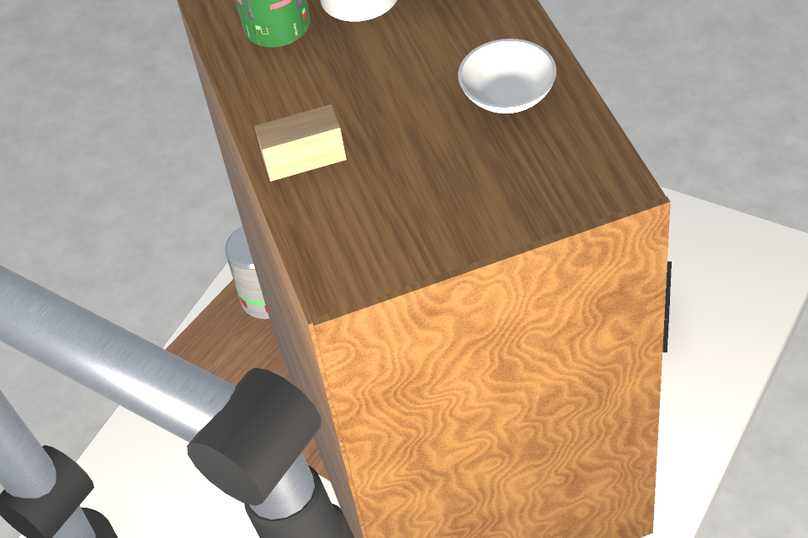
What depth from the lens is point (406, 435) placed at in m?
1.337

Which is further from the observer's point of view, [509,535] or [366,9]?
[509,535]

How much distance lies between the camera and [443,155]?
127.7 centimetres

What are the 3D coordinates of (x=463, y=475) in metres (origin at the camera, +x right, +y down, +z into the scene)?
(0.056, 0.197, 1.420)

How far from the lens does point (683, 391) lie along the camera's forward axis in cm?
176.2

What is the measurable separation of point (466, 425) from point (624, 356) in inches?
6.19

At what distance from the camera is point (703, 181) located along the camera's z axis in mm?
2919

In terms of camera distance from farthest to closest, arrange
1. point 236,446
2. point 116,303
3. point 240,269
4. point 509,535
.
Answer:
point 116,303 → point 240,269 → point 509,535 → point 236,446

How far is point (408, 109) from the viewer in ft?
4.317

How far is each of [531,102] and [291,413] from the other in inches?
13.55

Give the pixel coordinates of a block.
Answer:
[300,142]

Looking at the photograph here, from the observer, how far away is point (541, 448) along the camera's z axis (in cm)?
143.4

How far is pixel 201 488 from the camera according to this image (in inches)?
68.77

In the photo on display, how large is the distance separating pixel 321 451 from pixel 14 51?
1.969m

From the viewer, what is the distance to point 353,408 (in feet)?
4.192

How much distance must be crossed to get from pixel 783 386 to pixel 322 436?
1.290 metres

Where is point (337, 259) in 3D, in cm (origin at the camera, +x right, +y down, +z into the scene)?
(-5.4, -0.8, 121.7)

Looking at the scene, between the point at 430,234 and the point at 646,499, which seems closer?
the point at 430,234
